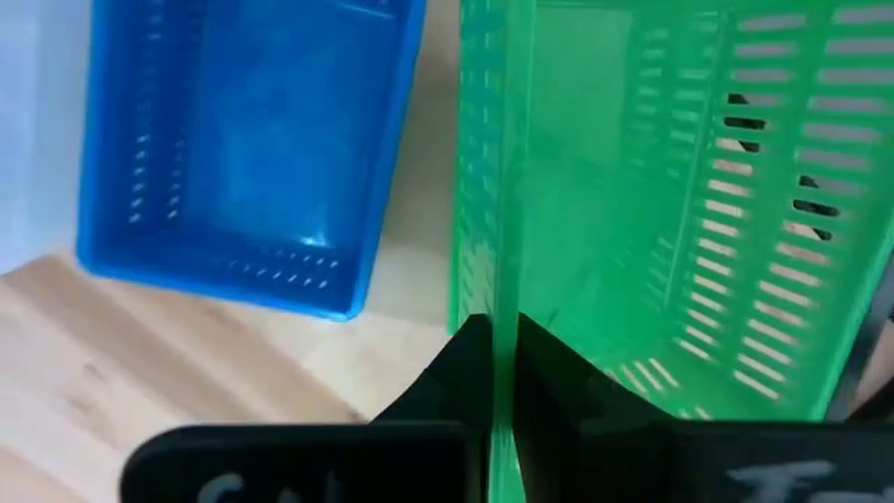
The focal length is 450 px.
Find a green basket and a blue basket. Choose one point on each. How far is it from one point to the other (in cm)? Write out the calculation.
Green basket: pixel (675, 180), depth ~ 23.3 cm
Blue basket: pixel (249, 90), depth ~ 23.2 cm
Gap across the image ~ 22.5 cm
Depth gap = 23.3 - 23.2 = 0.1 cm
Distance = sqrt(gap across the image**2 + depth gap**2) = sqrt(22.5**2 + 0.1**2) = 22.5 cm
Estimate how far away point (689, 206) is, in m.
0.23
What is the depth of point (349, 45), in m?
0.23
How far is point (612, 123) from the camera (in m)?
0.23
